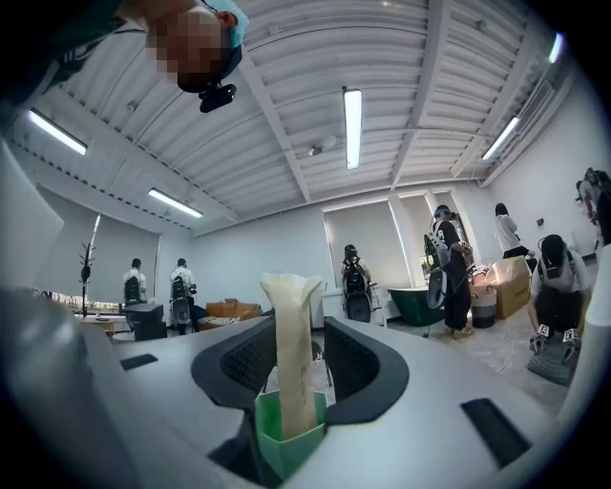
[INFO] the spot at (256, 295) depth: 2.96 m
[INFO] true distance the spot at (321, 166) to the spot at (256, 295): 2.87 m
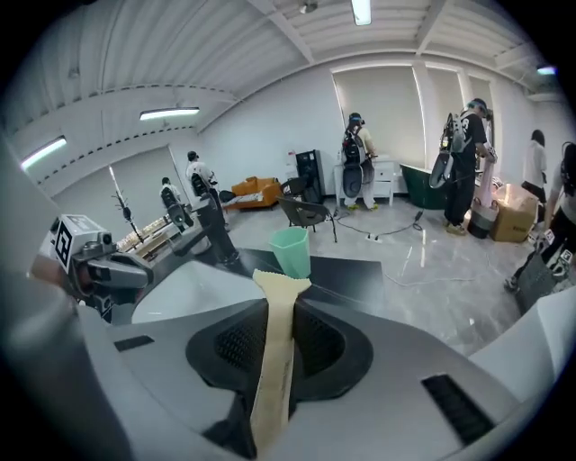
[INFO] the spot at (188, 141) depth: 3.10 m
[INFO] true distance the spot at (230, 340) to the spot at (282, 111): 3.33 m
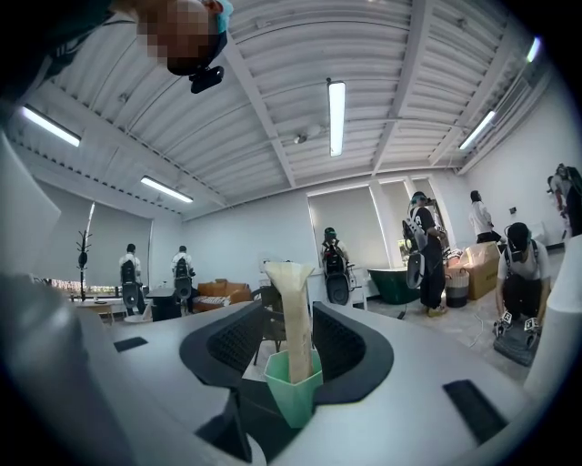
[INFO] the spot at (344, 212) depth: 2.94 m
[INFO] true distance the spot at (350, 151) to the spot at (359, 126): 0.58 m
